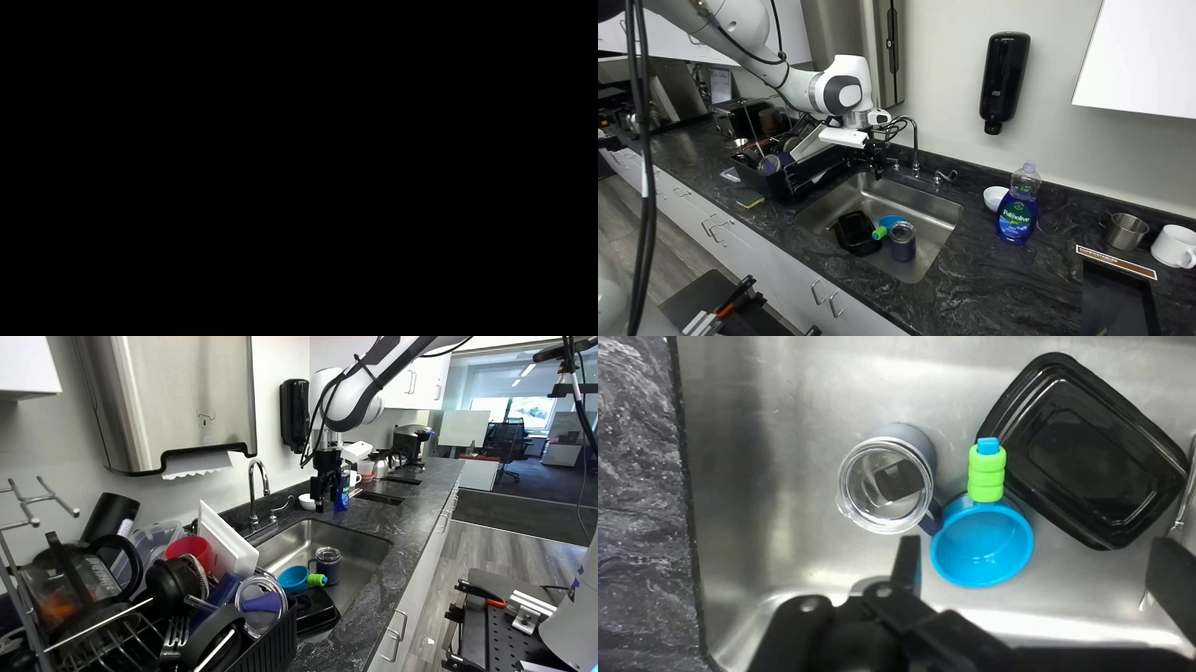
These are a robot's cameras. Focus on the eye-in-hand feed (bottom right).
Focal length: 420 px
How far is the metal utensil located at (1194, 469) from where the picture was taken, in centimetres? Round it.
The metal utensil located at (1194, 469) sits 46 centimetres from the camera.
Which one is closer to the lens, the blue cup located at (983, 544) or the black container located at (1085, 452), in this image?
Between the blue cup located at (983, 544) and the black container located at (1085, 452), the one more in the foreground is the black container.
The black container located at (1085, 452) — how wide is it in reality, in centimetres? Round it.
For the black container located at (1085, 452), the width is 15 centimetres.
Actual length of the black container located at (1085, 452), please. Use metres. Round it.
The longest visible dimension of the black container located at (1085, 452) is 0.22 metres.
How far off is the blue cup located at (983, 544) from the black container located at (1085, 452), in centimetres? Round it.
Taking depth into account, the black container located at (1085, 452) and the blue cup located at (983, 544) are 17 centimetres apart.
